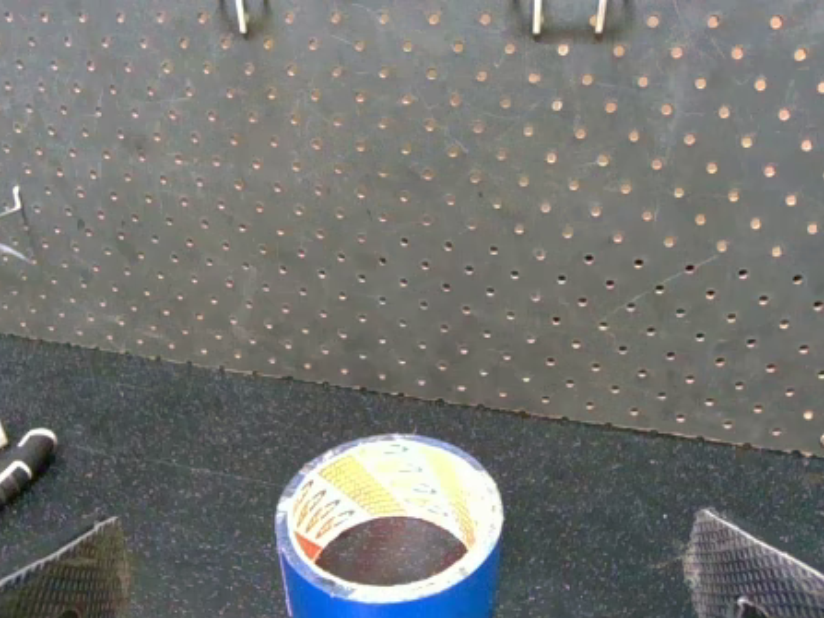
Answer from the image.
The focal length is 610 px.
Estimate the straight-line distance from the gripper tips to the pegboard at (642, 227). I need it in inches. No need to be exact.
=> Approximately 10 inches.
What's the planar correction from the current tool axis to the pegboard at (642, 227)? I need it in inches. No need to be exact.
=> The alignment correction needed for the pegboard at (642, 227) in the gripper's frame is 5 inches right and 1 inch down.
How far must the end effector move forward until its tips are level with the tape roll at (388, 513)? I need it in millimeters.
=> Still 149 millimeters.
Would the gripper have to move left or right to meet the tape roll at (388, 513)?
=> Left.
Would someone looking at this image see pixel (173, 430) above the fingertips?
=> Yes.
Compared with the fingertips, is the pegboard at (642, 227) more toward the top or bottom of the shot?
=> The pegboard at (642, 227) is nearer the top of the shot than the fingertips.
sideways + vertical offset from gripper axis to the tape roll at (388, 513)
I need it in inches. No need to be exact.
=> Move 1 inch to the left and 6 inches down.
